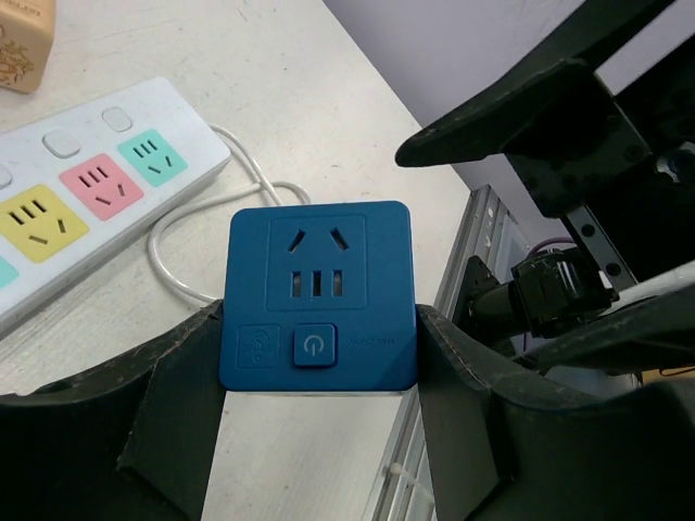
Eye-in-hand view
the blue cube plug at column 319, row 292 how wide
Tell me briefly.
Maybe 5.7 centimetres.
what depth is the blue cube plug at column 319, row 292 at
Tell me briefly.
13.0 centimetres from the camera.
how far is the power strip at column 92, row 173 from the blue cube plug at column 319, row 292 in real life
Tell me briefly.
About 18.9 centimetres apart.
